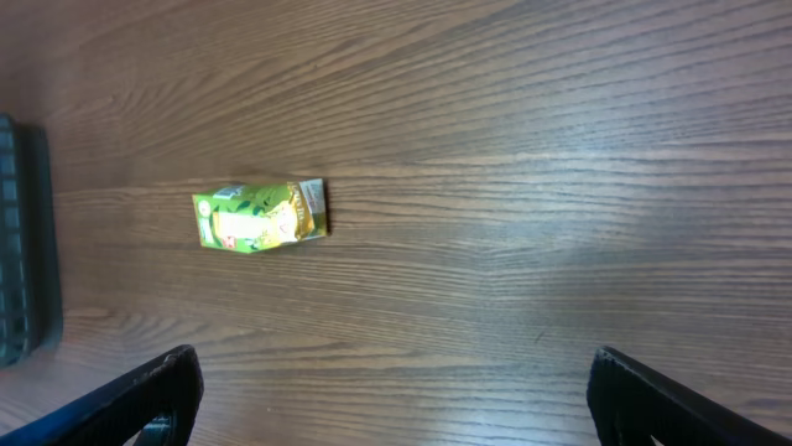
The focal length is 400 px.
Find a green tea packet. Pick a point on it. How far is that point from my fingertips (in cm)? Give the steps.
Where the fingertips would meet: at (391, 368), depth ≈ 9.5 cm
Green tea packet: at (254, 217), depth ≈ 36.0 cm
Ahead = object depth - fingertip depth = 36.0 - 9.5 = 26.5 cm
Right of the fingertips ≈ -12.4 cm
Down from the fingertips ≈ -3.8 cm
Distance = √(ahead² + right² + down²) = √(26.5² + (-12.4)² + (-3.8)²) = 29.5 cm
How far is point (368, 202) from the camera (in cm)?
36.6
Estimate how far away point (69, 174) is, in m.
0.567
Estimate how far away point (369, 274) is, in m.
0.365
